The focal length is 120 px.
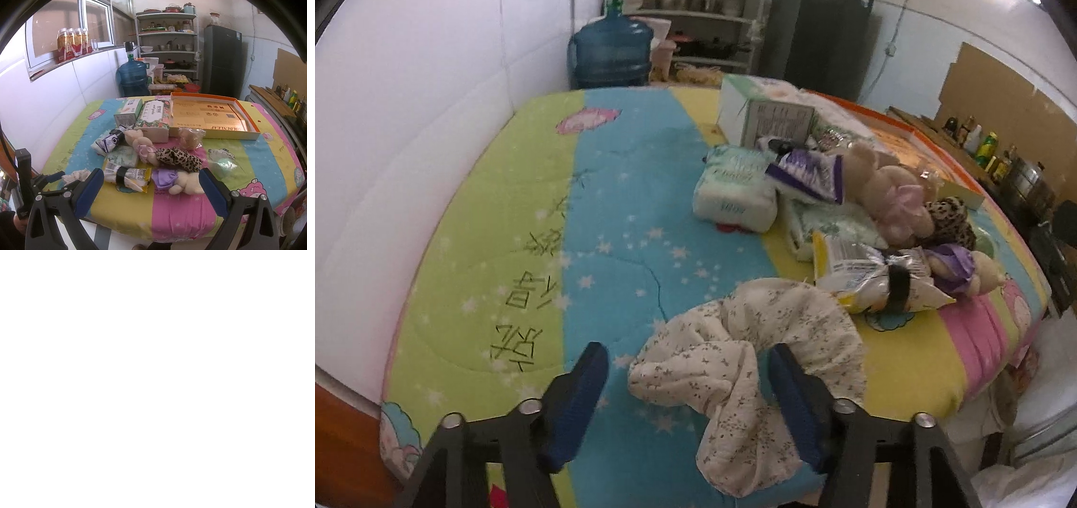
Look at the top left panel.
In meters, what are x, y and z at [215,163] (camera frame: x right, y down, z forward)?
(0.128, 0.058, 0.211)

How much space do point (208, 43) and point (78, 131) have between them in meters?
2.186

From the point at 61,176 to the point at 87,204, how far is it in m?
0.237

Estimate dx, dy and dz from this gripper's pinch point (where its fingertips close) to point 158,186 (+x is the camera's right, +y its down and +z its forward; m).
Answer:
(0.009, 0.053, 0.058)

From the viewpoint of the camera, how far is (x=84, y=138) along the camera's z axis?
350 millimetres

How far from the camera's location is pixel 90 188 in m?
0.082

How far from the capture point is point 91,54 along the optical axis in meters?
0.531

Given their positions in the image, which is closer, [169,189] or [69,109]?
[169,189]

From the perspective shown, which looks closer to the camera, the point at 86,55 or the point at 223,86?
the point at 86,55

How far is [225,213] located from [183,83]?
5.131 feet

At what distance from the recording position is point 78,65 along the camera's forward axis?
1.470ft

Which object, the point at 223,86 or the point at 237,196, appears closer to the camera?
the point at 237,196

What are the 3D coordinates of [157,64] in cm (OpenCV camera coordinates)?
(5.9, -84.4, 123.9)

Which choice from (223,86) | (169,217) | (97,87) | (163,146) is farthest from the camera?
(223,86)

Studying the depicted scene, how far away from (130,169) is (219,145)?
0.230m

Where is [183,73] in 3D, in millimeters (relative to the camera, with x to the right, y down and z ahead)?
(578, -1119, 1898)

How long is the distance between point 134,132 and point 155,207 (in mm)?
162

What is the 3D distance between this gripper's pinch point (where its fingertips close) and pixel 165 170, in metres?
0.087

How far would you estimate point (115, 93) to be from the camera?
0.958 metres

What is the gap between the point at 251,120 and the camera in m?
0.298

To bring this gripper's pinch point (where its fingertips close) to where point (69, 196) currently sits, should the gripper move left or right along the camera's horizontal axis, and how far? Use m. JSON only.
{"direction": "left", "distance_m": 0.061}

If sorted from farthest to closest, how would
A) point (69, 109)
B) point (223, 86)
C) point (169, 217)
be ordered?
point (223, 86) → point (69, 109) → point (169, 217)

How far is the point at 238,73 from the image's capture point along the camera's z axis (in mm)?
1455

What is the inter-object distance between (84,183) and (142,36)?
2.339 meters

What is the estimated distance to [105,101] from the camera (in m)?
0.542

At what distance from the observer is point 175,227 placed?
0.519 ft

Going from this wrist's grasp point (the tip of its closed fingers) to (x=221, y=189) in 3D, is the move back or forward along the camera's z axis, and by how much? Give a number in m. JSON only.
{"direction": "back", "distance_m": 0.058}
